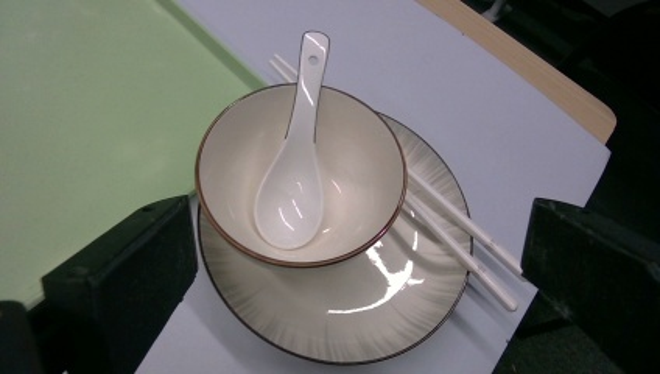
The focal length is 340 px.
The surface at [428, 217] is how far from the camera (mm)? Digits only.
240
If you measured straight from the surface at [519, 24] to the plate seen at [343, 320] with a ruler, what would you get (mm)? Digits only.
1679
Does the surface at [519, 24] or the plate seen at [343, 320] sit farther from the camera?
surface at [519, 24]
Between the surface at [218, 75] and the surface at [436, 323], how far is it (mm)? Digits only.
255
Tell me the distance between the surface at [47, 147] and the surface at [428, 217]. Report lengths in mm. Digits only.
272
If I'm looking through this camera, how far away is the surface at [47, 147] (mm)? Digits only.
234
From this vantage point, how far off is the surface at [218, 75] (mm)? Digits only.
291
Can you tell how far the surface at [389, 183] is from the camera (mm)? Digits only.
201
